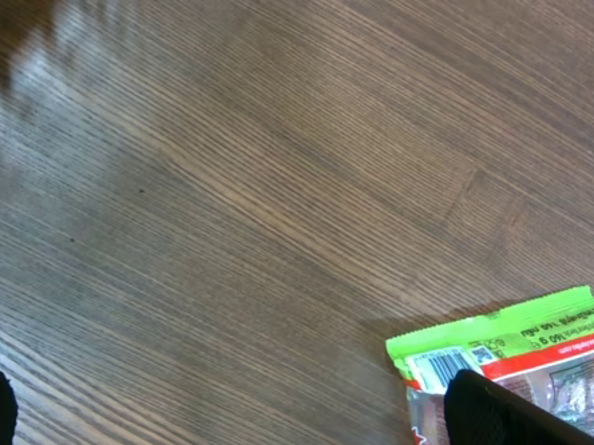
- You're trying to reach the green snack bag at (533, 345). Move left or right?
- Right
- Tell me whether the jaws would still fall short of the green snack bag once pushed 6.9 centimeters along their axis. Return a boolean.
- True
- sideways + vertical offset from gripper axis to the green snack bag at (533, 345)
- Right: 18.4 centimeters and down: 10.0 centimeters
